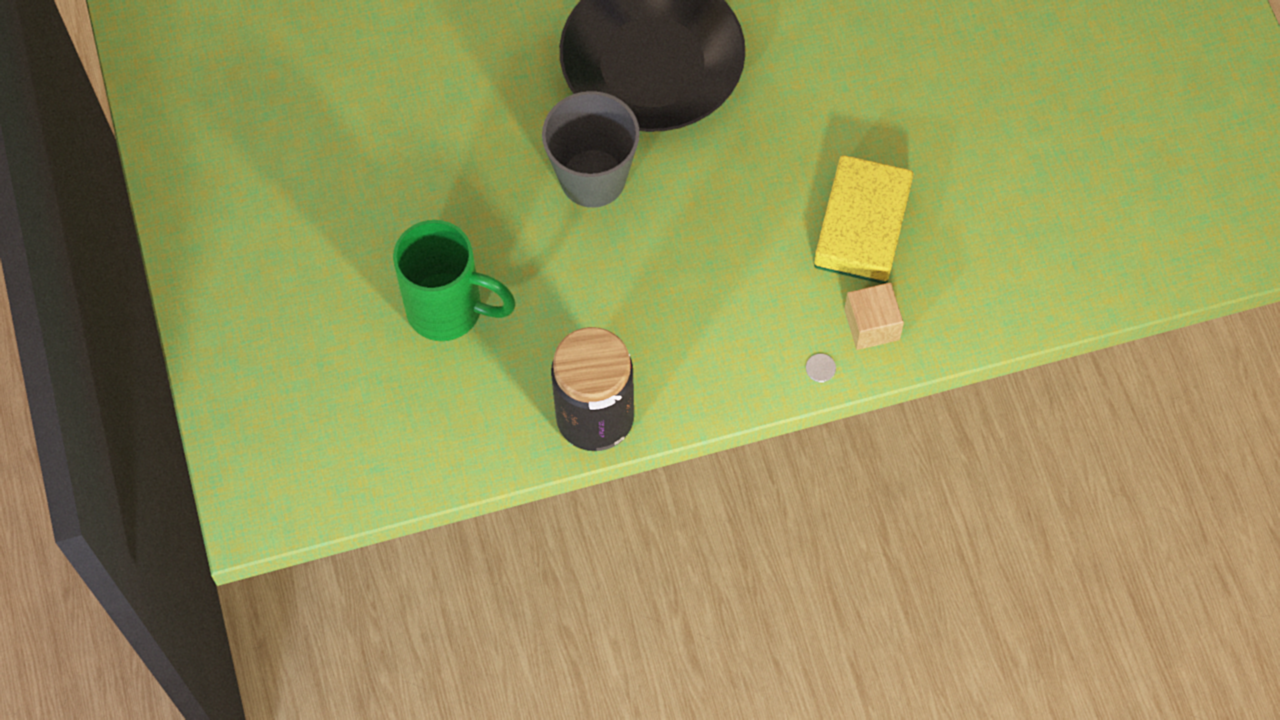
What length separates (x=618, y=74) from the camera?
207.4cm

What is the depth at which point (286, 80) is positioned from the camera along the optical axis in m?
2.079

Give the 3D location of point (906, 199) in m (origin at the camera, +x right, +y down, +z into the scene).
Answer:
(0.230, -0.139, 1.996)

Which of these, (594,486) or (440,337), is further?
(594,486)

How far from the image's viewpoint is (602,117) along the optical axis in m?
2.003

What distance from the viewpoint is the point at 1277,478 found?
8.671 feet

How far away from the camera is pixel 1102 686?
254.8 cm

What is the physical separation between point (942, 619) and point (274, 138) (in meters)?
0.974

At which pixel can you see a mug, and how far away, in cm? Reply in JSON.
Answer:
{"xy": [438, 266], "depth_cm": 198.4}

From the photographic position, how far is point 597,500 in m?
2.638

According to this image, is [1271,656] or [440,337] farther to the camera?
[1271,656]

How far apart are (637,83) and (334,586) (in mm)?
805

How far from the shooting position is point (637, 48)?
208.5 centimetres

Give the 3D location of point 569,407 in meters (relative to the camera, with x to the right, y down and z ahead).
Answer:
(-0.057, 0.038, 1.854)

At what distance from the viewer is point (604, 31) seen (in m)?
2.089

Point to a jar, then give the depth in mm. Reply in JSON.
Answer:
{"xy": [593, 389], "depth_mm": 1828}

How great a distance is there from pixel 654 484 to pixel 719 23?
72.1cm

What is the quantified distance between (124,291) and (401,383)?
1.978 feet
